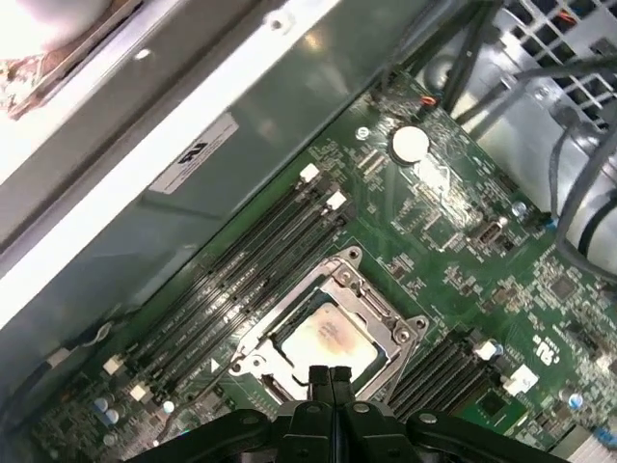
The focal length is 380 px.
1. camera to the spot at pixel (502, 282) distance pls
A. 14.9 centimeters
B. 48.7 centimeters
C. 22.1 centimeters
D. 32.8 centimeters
C
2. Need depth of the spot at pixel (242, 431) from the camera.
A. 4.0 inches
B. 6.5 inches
A
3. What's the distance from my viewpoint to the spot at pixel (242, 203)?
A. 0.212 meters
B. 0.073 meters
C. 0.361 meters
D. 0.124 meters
A
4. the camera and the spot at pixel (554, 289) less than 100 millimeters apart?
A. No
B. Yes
A
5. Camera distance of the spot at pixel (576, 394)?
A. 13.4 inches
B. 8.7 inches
B
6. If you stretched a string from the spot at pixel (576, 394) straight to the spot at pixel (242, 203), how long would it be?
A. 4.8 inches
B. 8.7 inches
B
